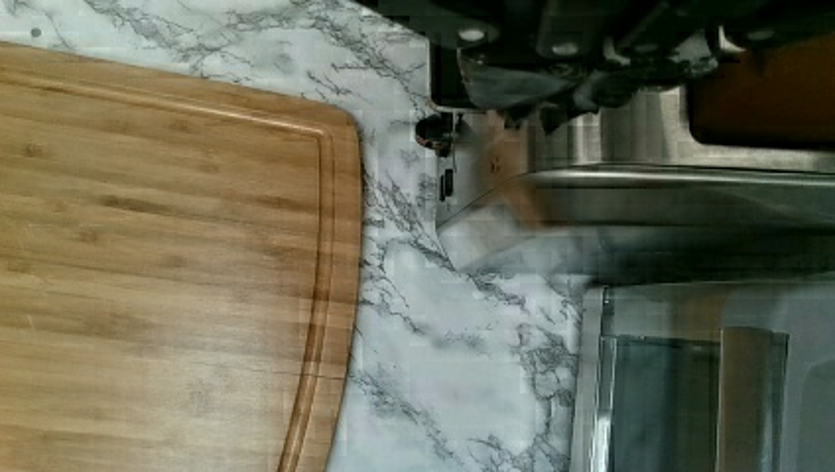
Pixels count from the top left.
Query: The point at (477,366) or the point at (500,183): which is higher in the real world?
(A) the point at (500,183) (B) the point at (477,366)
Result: A
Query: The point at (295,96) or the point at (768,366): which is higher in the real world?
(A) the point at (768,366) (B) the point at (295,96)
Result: A
